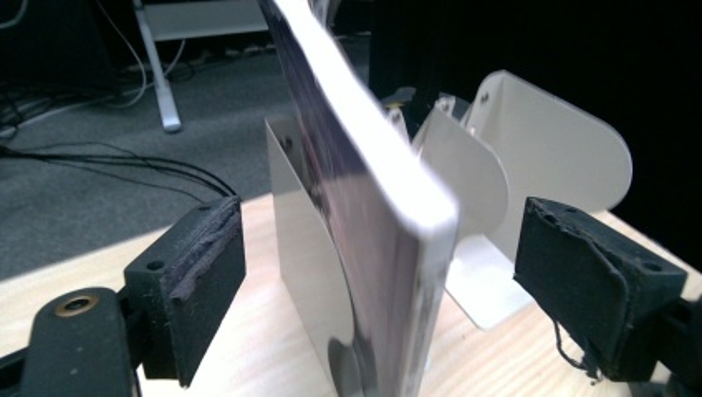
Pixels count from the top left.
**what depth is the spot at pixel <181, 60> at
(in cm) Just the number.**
200.8

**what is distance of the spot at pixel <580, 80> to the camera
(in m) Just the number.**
0.996

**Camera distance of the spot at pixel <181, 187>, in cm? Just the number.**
132.7

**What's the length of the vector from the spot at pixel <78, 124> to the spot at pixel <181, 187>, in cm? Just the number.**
67.7

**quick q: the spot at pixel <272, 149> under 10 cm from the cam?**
no

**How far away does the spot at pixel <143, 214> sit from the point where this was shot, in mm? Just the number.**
1223

